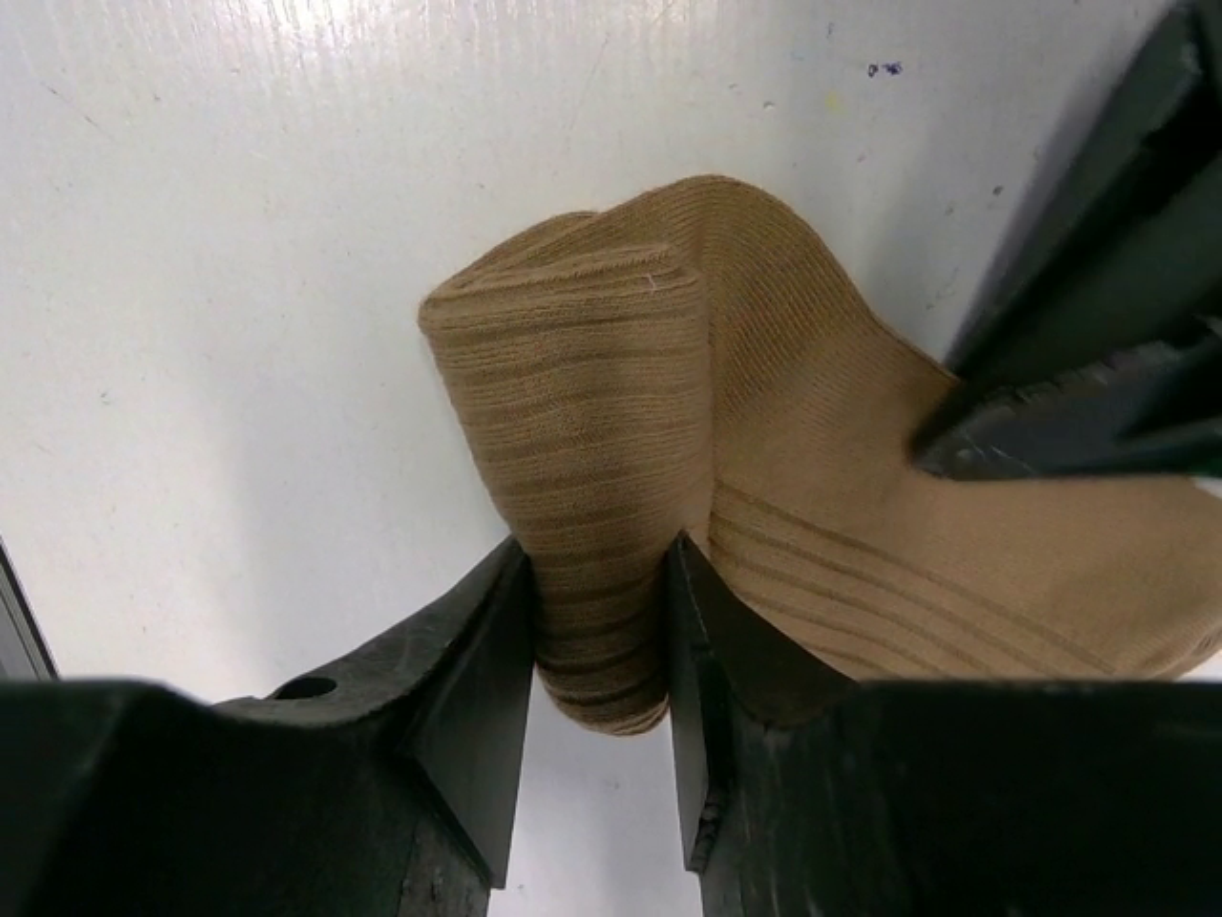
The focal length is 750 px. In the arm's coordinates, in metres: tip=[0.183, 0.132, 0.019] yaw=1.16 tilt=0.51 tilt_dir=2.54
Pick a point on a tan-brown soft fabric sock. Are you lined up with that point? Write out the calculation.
Tan-brown soft fabric sock: pixel (663, 363)
Spot straight below the gripper: (600, 547)
Offset right in the image ≈ 0.010 m
Offset up in the image ≈ 0.042 m
Image right, in the arm's axes = (cos(yaw), sin(yaw)) = (cos(1.16), sin(1.16)) = (0.399, 0.917)
Image up, in the arm's axes = (-sin(yaw), cos(yaw)) = (-0.917, 0.399)
Move = offset right × image right + offset up × image up = 0.010 × (0.399, 0.917) + 0.042 × (-0.917, 0.399) = (-0.035, 0.026) m
New position = tip + move = (0.183, 0.132) + (-0.035, 0.026) = (0.148, 0.158) m
Distance to move = √((-0.035)² + 0.026²) = 0.044 m
Lined up (within 0.02 m)? 0.044 ≥ 0.02, so no
